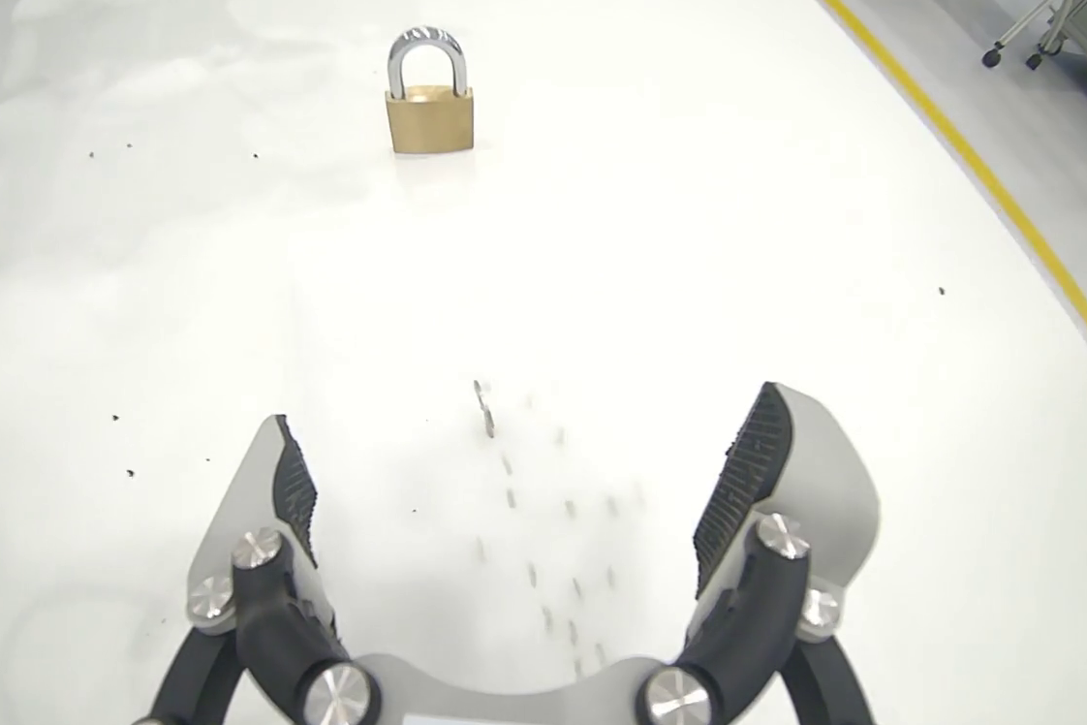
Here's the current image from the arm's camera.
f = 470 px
Would a 2.5 centimeters slot accommodate the brass padlock at 431,117 widthwise?
=> No.
